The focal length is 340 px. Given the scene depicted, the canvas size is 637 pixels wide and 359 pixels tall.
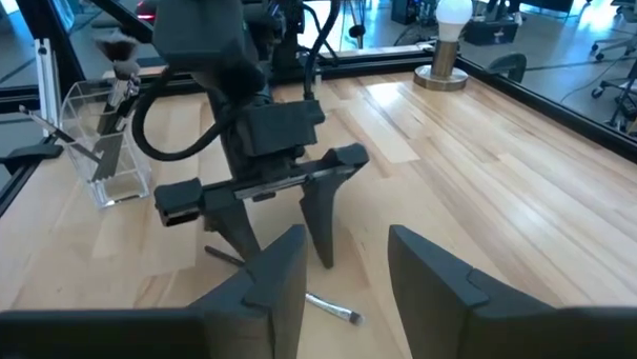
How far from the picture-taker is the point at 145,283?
0.925 feet

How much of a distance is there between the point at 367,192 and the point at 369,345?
0.175 meters

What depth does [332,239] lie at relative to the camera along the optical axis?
0.294 meters

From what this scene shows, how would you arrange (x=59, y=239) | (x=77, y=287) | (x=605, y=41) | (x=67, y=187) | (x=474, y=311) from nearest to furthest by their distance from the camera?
(x=474, y=311)
(x=77, y=287)
(x=59, y=239)
(x=67, y=187)
(x=605, y=41)

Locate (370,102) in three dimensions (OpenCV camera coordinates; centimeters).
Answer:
(8.8, -12.9, 57.5)

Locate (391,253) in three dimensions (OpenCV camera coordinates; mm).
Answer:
(22, 22, 102)

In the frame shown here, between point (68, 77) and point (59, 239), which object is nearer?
point (59, 239)

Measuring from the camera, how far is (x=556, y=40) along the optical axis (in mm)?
3946

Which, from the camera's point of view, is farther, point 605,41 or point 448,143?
point 605,41

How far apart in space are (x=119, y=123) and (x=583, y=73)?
12.839 feet

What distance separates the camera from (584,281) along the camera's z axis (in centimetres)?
28.0

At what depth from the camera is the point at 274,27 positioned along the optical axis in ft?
0.994

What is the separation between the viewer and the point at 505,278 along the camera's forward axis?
28.4cm

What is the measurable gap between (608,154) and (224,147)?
1.576ft

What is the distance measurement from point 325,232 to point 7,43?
194.83 inches

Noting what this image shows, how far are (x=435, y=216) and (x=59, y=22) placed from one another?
0.595 metres

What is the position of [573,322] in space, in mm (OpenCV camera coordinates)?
(31, 17, 40)

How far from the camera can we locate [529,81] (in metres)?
2.926

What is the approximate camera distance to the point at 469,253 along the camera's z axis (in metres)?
0.306

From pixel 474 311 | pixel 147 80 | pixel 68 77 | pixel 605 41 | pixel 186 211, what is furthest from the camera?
pixel 605 41

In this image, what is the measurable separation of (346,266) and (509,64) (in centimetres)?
57.4

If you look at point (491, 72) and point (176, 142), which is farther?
point (491, 72)

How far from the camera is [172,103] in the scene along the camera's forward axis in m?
0.580
